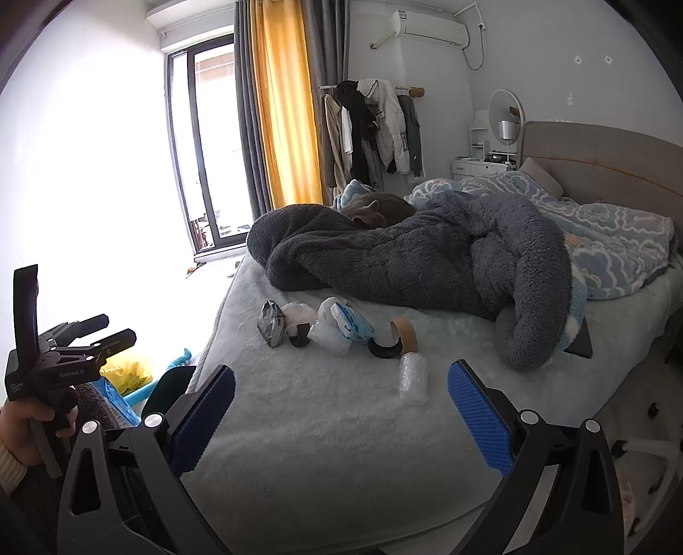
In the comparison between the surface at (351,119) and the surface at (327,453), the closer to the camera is the surface at (327,453).
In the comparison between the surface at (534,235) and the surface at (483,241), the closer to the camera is the surface at (534,235).
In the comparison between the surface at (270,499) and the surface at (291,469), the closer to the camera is the surface at (270,499).
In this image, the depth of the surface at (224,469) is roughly 21.0 centimetres.
